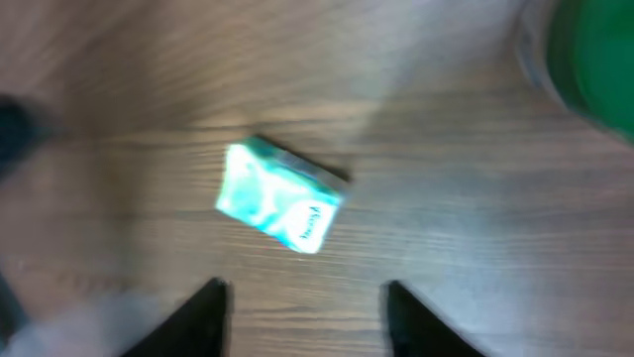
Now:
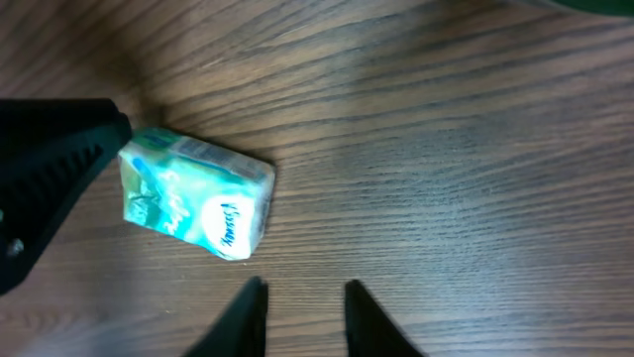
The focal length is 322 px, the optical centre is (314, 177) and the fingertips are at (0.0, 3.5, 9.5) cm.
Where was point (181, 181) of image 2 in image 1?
[281, 185]
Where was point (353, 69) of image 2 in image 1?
[431, 124]
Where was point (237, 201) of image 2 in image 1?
[322, 206]
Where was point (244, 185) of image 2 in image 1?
[330, 195]
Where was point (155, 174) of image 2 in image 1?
[259, 176]
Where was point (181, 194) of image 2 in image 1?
[276, 195]
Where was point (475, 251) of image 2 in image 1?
[496, 276]
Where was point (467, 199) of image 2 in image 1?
[499, 234]
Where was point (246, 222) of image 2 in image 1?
[323, 224]
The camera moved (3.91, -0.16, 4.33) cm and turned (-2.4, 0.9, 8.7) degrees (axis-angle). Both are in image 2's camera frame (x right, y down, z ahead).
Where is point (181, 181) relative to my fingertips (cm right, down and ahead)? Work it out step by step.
Same point in image 1: (281, 185)
Lens distortion: small
Without the rotation = (281, 185) rotated by (2.4, -0.9, -8.7) degrees = (276, 177)
Shift in x = 276 - 181 = 95 px
Pixels from centre = 276 - 314 = -38 px
Depth = (focal length * move right - pixels from centre * move ahead) / shift = (322 * 3.91 - (-38) * 4.33) / 95 = (1259.02 - (-164.54)) / 95 = 1423.56 / 95 = 15.0 cm
Right of the camera = (x - centre x) * depth / focal length = (181 - 314) * 15.0 / 322 = -6.2 cm
Down from the camera = (y - centre y) * depth / focal length = (181 - 177) * 15.0 / 322 = 0.2 cm
Offset = (right, down, depth) - fingertips = (-6.2, 0.2, 15.0) - (0.0, 3.5, 9.5) = (-6.2, -3.3, 5.5) cm
Between the fingers? no
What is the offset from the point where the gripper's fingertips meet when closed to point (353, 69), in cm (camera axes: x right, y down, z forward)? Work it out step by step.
Same point in image 1: (431, 124)
Lens distortion: small
Without the rotation = (431, 124) rotated by (2.4, -0.9, -8.7) degrees = (416, 94)
Shift in x = 416 - 353 = 63 px
Pixels from centre = 416 - 314 = 102 px
Depth = (focal length * move right - pixels from centre * move ahead) / shift = (322 * 3.91 - 102 * 4.33) / 63 = (1259.02 - 441.66) / 63 = 817.36 / 63 = 13.0 cm
Right of the camera = (x - centre x) * depth / focal length = (353 - 314) * 13.0 / 322 = 1.6 cm
Down from the camera = (y - centre y) * depth / focal length = (69 - 177) * 13.0 / 322 = -4.4 cm
Offset = (right, down, depth) - fingertips = (1.6, -4.4, 13.0) - (0.0, 3.5, 9.5) = (1.6, -7.9, 3.5) cm
Between the fingers? no
